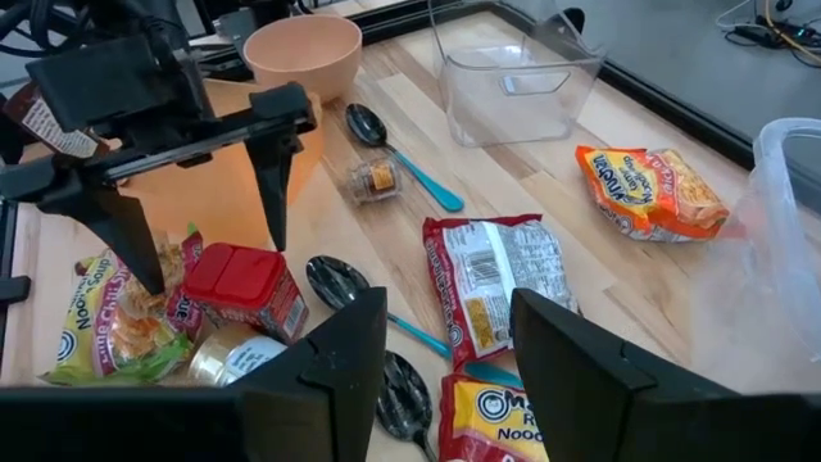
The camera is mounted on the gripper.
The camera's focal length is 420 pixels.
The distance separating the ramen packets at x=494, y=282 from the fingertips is 0.228 m.
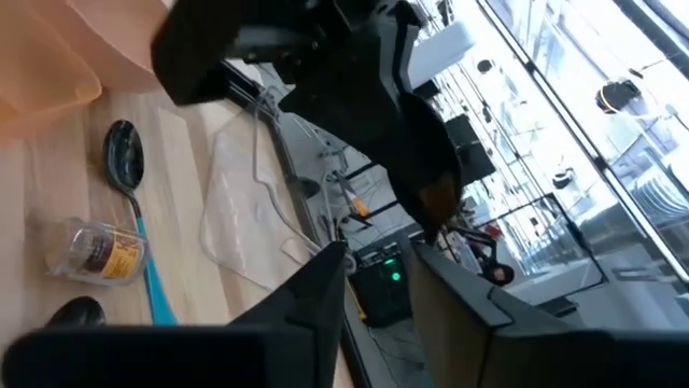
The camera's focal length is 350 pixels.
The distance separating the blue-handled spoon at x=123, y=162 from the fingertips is 0.297 m.
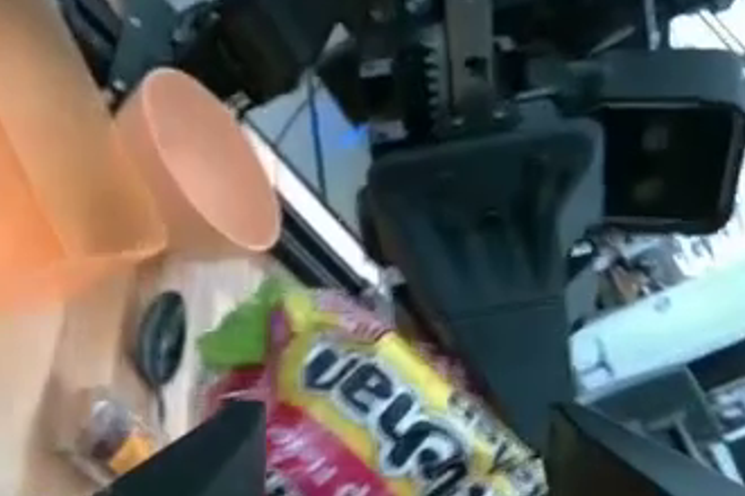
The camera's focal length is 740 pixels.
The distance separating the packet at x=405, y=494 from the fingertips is 0.037 m.
